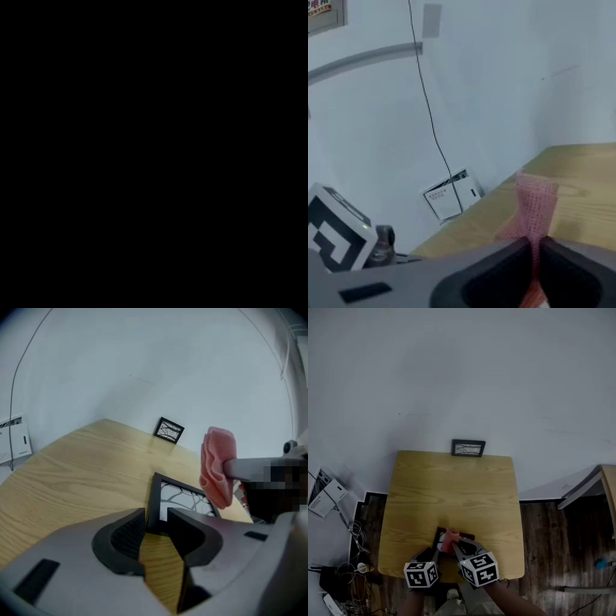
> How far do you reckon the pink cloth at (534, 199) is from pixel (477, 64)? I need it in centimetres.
74.6 centimeters.
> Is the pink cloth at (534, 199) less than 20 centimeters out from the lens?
Yes.
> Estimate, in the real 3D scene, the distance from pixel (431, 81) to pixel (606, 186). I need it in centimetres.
101.8 centimeters.
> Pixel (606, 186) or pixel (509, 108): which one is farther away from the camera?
Pixel (509, 108).
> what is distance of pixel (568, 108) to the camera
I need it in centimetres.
40.4 centimeters.
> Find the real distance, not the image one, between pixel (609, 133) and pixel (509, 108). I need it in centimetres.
40.3 centimeters.
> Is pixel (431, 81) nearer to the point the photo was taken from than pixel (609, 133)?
No.
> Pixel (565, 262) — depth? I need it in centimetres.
5.8 centimeters.
